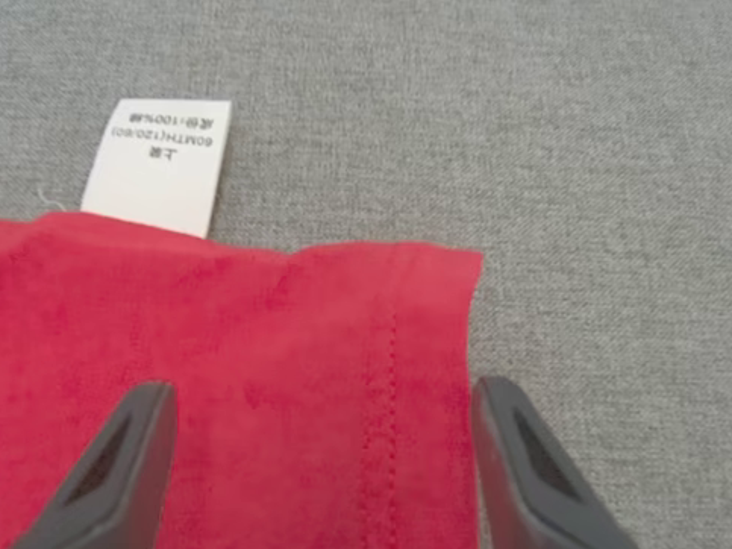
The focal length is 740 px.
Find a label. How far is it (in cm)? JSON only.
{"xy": [159, 166], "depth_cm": 16.4}
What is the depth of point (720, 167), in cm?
17.9
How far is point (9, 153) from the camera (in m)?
0.17
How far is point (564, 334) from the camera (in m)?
0.16
